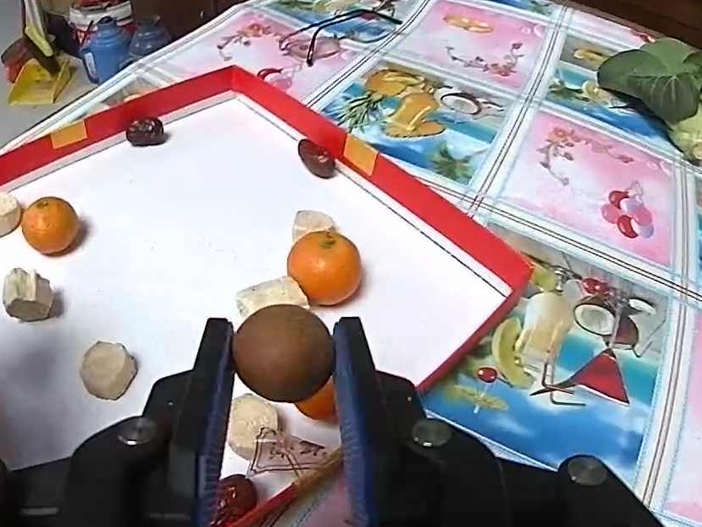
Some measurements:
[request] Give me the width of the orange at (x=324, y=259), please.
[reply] 3.1 cm
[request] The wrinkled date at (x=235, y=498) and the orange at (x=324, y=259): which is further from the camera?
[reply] The orange
